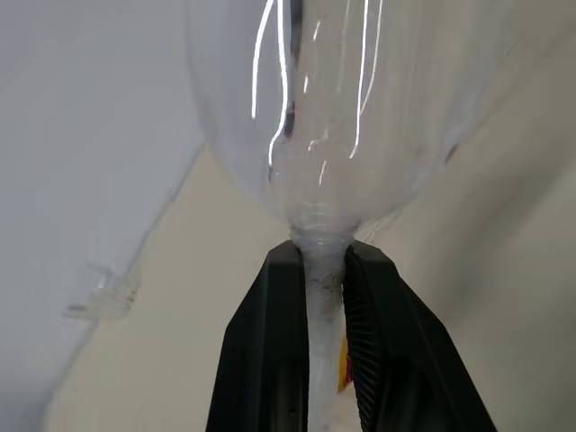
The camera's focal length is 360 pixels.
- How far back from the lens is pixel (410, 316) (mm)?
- Roughly 68 mm.
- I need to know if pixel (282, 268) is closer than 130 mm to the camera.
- yes
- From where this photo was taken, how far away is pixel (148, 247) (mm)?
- 538 mm or so.
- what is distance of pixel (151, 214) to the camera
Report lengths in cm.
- Maybe 57.7 cm.
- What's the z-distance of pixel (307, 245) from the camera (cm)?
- Around 7.6 cm.
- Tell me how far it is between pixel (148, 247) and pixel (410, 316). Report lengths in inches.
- Close to 20.6 in.
